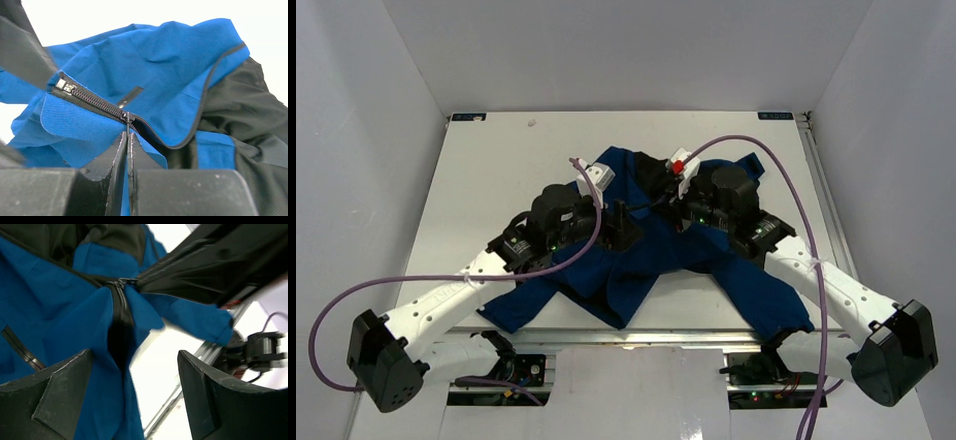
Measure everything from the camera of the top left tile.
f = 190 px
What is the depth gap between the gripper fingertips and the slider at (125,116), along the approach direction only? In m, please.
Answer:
0.014 m
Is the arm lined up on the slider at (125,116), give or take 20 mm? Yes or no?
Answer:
yes
